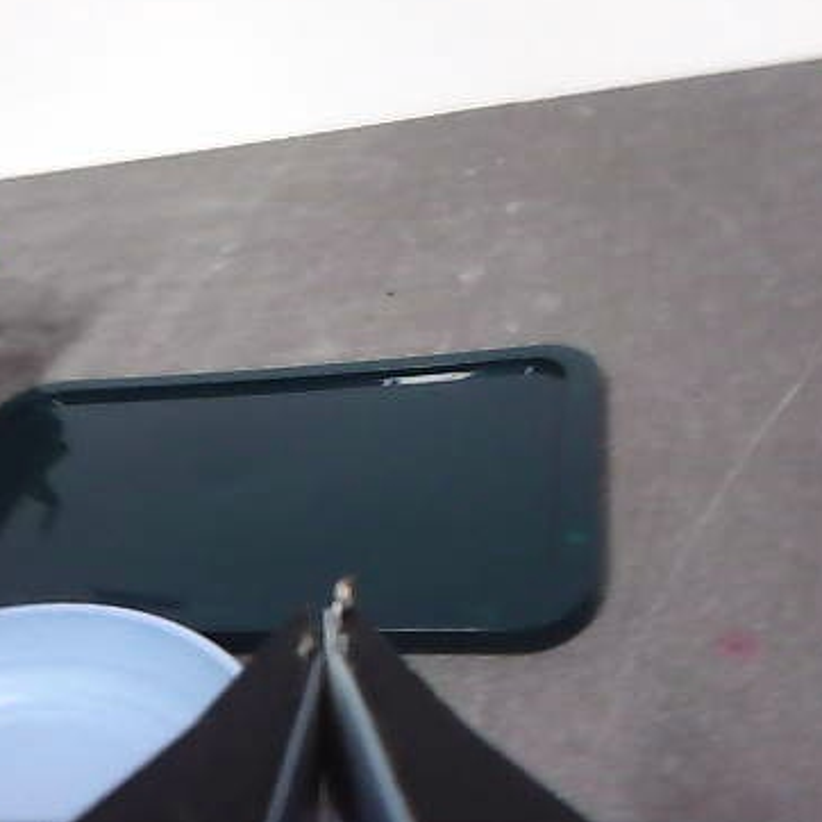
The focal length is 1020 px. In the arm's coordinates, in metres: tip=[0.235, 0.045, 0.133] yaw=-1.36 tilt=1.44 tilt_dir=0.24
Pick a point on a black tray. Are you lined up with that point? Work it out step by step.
Black tray: at (259, 491)
Going straight down, the gripper lands: below the image
Error right in the image ≈ -0.045 m
Error up in the image ≈ 0.221 m
Image right, in the arm's axes = (cos(yaw), sin(yaw)) = (cos(-1.36), sin(-1.36)) = (0.209, -0.978)
Image up, in the arm's axes = (-sin(yaw), cos(yaw)) = (0.978, 0.209)
Move = error right × image right + error up × image up = -0.045 × (0.209, -0.978) + 0.221 × (0.978, 0.209) = (0.207, 0.090) m
Goal = tip + move = (0.235, 0.045) + (0.207, 0.090) = (0.442, 0.135) m
Length of the move = √(0.207² + 0.090²) = 0.226 m
Lined up (within 0.02 m)? 0.226 ≥ 0.02, so no
